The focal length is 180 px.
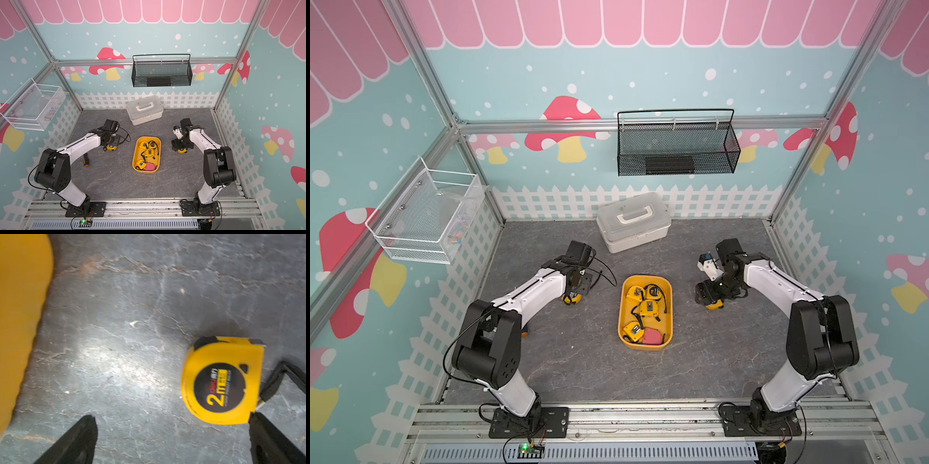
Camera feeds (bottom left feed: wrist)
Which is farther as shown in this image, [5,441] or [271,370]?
[5,441]

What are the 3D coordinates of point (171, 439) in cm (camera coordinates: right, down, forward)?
(1.8, 7.8, 18.0)

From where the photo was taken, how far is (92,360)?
0.17 meters

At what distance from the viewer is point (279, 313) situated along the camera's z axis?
12.5 cm

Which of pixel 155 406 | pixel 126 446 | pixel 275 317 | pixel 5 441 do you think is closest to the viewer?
pixel 275 317

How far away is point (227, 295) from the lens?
129 millimetres

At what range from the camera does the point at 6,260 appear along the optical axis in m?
0.11

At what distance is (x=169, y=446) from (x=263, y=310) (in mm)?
142

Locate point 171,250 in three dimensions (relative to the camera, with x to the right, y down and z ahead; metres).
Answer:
(0.014, -0.069, 0.129)

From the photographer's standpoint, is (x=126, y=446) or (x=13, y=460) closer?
(x=126, y=446)

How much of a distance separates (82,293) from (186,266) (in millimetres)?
89

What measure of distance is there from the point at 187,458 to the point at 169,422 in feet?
0.13

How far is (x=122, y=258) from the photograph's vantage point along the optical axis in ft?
0.46

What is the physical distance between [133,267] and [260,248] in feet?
0.31

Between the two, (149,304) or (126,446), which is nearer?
(149,304)

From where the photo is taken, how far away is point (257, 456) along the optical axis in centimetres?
8.4

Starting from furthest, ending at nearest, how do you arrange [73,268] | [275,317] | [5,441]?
[5,441], [73,268], [275,317]

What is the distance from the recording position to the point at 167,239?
127 mm

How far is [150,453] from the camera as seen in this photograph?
19.0 centimetres

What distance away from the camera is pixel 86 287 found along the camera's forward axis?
15.3 cm

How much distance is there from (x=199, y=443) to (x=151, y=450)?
4.8 centimetres

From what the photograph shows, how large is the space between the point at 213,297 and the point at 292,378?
8.5 centimetres

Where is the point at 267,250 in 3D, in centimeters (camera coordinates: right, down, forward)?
(8.1, -6.5, 11.4)
